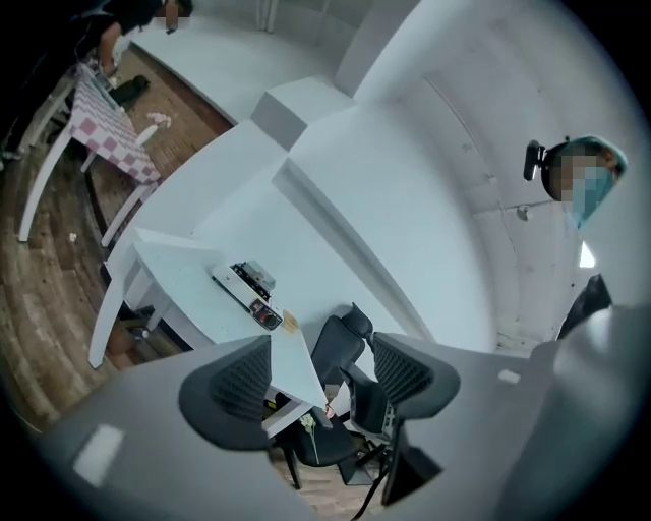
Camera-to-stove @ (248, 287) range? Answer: about 525 millimetres
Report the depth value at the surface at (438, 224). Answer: about 1224 millimetres
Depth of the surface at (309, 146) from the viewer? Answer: about 868 millimetres
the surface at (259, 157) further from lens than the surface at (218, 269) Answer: yep
